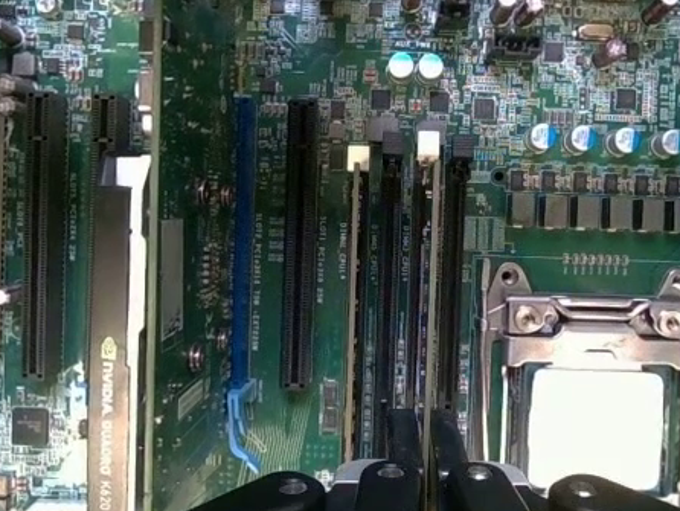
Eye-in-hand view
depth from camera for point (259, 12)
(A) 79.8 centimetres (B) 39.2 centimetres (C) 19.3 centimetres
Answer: (C)
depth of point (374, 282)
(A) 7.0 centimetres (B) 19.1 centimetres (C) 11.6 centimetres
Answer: (B)
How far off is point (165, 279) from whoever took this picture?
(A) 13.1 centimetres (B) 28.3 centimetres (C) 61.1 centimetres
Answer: (A)
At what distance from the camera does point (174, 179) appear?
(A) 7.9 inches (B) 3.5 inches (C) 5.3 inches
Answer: (C)
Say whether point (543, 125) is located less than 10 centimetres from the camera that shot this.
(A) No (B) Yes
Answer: (A)
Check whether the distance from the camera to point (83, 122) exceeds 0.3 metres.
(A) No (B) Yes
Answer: (A)
